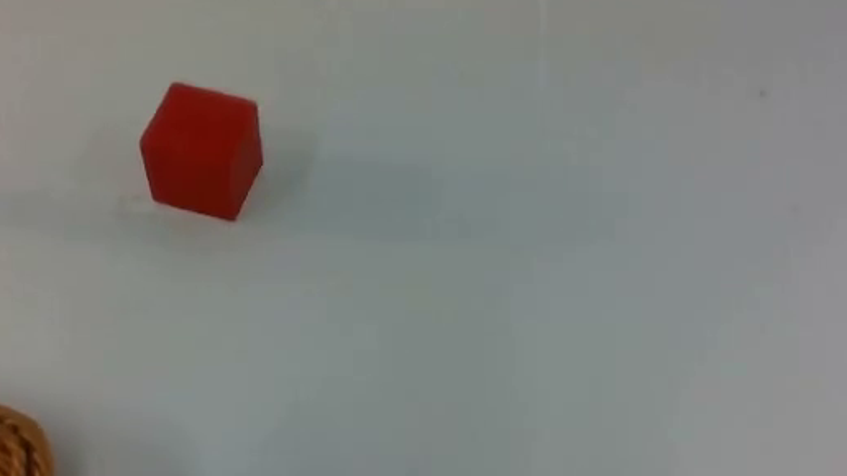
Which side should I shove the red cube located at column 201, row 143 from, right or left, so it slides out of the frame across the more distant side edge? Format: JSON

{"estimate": "left"}

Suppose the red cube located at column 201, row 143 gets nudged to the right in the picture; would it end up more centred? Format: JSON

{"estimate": "yes"}

